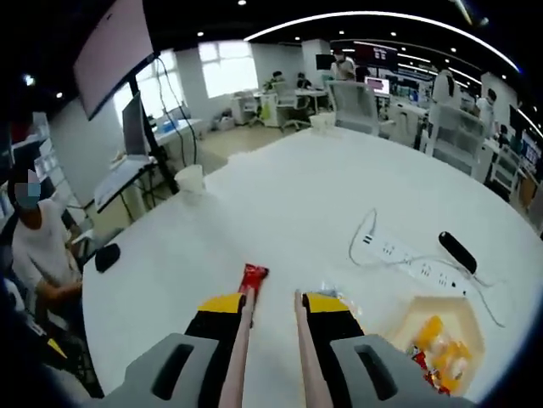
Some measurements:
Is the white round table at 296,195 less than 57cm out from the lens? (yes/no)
Yes.
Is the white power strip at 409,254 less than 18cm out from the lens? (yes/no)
No.
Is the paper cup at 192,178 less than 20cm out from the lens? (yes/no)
No.
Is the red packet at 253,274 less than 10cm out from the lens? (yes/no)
No.
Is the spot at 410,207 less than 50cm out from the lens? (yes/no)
Yes.
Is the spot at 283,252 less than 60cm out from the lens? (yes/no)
Yes.
